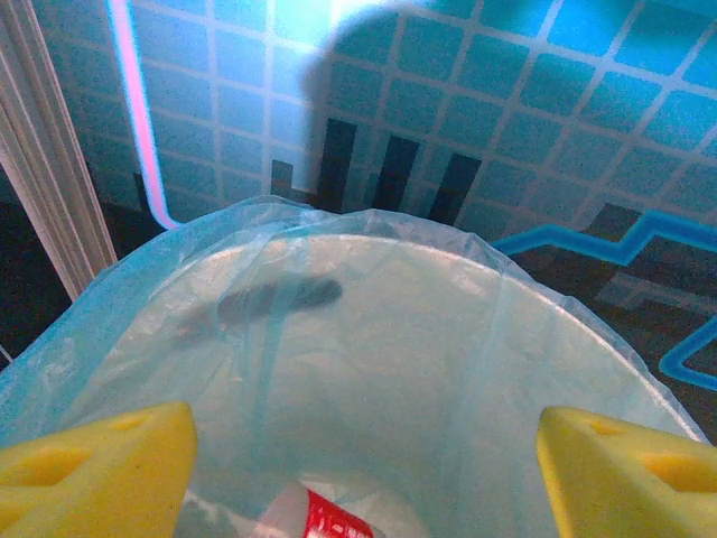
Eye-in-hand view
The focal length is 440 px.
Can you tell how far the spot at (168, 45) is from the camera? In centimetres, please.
27.7 centimetres
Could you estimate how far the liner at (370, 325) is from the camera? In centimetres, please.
24.3 centimetres
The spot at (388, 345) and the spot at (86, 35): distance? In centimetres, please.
28.0 centimetres
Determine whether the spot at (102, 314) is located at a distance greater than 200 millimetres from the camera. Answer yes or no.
No
